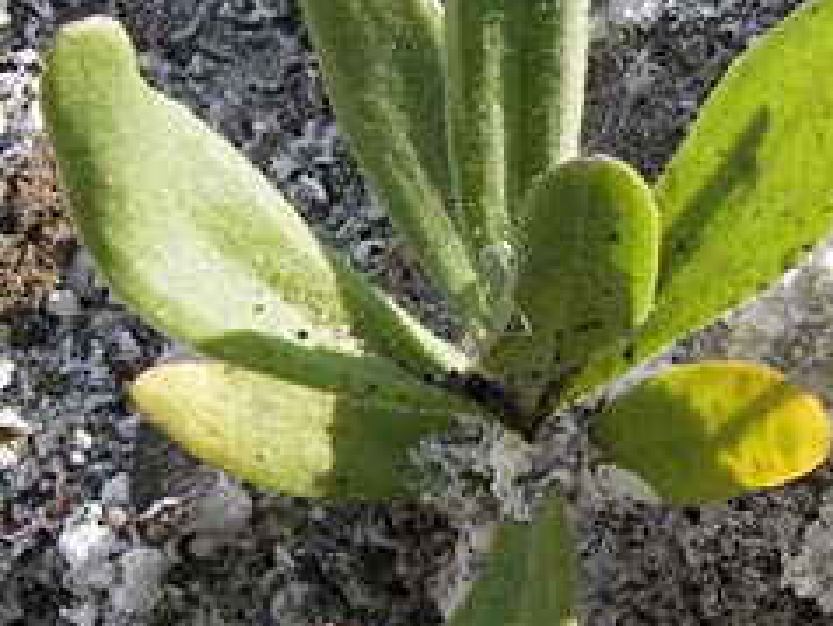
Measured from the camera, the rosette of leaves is 35.5 centimetres away.
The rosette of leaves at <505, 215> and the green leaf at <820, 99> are 4.1 centimetres apart.
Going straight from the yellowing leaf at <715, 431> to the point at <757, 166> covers 2.8 centimetres.
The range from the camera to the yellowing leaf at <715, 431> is 33.1 centimetres.
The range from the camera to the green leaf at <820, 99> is 33.1 centimetres.
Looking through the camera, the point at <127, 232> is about 32.8 centimetres away.
